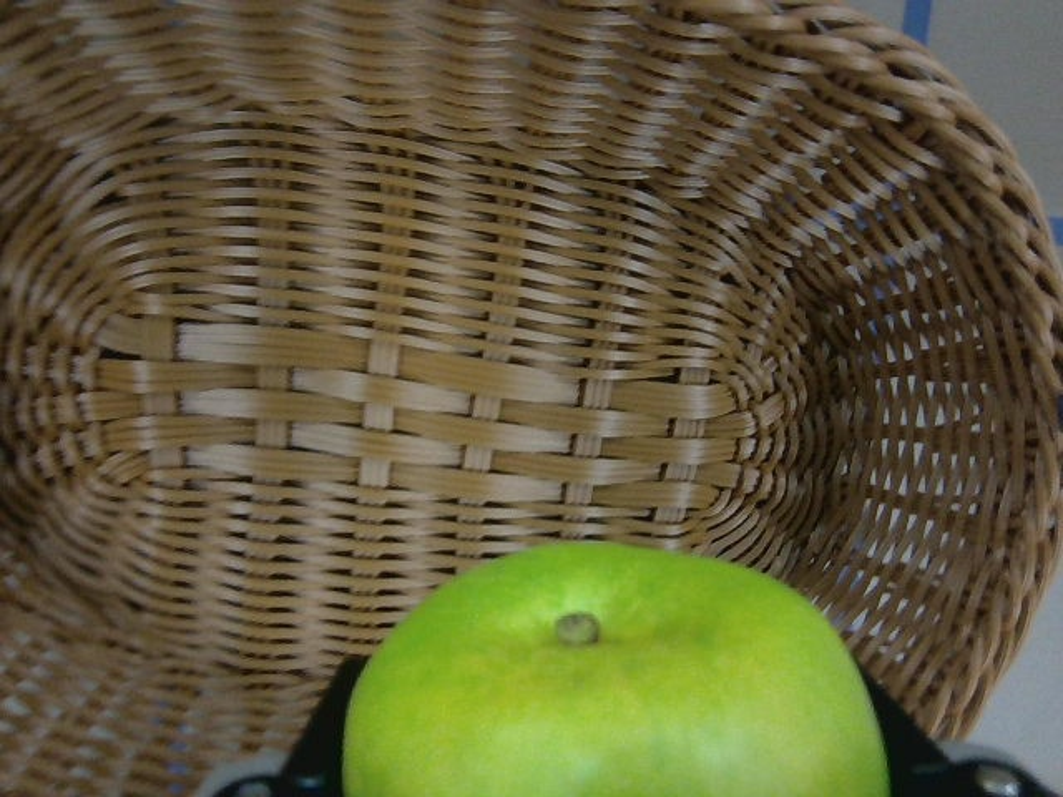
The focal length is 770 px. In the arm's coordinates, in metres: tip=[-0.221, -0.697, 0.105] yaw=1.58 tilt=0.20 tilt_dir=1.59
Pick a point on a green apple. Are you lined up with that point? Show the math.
Green apple: pixel (570, 668)
Going straight down, the gripper lands at: (591, 676)
Offset right in the image ≈ -0.010 m
Offset up in the image ≈ 0.014 m
Image right, in the arm's axes = (cos(yaw), sin(yaw)) = (cos(1.58), sin(1.58)) = (-0.009, 1.000)
Image up, in the arm's axes = (-sin(yaw), cos(yaw)) = (-1.000, -0.009)
Move = offset right × image right + offset up × image up = -0.010 × (-0.009, 1.000) + 0.014 × (-1.000, -0.009) = (-0.014, -0.010) m
Goal = tip + move = (-0.221, -0.697) + (-0.014, -0.010) = (-0.235, -0.707) m
Length of the move = √((-0.014)² + (-0.010)²) = 0.017 m
Lined up (within 0.02 m)? 0.017 < 0.02, so yes
